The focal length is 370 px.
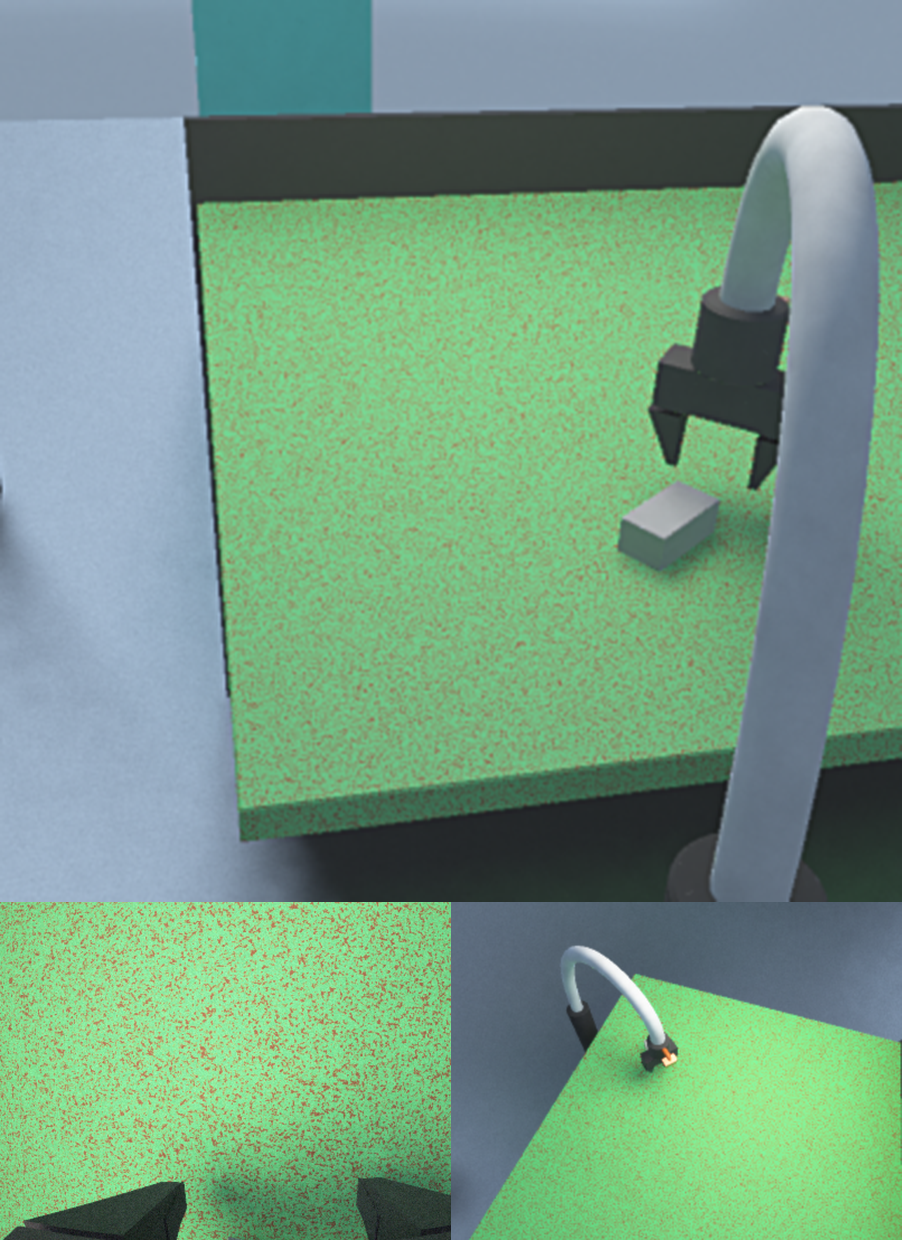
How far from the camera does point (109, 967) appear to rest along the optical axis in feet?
0.478

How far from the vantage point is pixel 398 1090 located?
5.50 inches

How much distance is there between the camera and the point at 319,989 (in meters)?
0.137

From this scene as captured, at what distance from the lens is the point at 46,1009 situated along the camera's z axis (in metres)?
0.153

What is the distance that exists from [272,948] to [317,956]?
0.058ft

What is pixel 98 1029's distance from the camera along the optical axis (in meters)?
0.151

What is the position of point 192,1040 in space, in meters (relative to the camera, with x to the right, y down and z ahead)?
(-0.014, -0.012, 0.147)

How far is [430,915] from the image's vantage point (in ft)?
0.409

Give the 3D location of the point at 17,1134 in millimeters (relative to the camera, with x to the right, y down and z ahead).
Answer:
(-109, 32, 167)

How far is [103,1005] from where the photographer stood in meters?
0.149

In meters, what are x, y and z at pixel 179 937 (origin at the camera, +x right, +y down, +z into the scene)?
(-0.019, -0.054, 0.140)

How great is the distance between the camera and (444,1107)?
138 mm

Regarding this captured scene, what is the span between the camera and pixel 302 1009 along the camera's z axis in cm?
13.9
